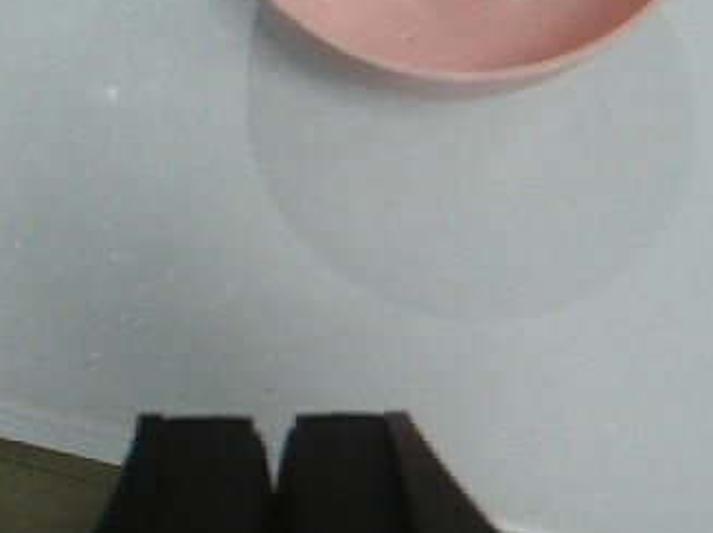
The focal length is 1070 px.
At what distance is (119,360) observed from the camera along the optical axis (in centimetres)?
30.3

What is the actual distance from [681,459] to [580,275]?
57 millimetres

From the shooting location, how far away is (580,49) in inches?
10.43

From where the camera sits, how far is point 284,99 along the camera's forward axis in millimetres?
328

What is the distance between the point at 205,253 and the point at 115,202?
0.103 feet

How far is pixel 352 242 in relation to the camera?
0.318 metres

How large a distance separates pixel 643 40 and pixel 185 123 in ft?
0.476

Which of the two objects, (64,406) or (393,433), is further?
(64,406)

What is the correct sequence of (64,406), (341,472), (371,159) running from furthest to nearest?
(371,159) → (64,406) → (341,472)

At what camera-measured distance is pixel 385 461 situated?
0.102 m

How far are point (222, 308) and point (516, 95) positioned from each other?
0.112 metres

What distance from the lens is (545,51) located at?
0.305 meters

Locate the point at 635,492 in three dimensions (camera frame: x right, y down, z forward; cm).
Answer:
(7.5, 6.1, 30.5)

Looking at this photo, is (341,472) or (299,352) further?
(299,352)

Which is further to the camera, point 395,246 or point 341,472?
point 395,246

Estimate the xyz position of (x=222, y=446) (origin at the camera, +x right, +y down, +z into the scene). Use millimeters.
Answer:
(-12, 17, 99)

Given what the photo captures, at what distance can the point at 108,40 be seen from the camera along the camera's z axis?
1.077 ft

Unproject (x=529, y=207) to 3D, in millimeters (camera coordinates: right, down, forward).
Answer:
(51, -18, 325)

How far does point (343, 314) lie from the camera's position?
312 mm

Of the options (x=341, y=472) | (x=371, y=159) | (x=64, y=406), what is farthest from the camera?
(x=371, y=159)

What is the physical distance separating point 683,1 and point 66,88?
195mm

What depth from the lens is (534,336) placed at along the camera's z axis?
0.315m

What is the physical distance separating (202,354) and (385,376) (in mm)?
52
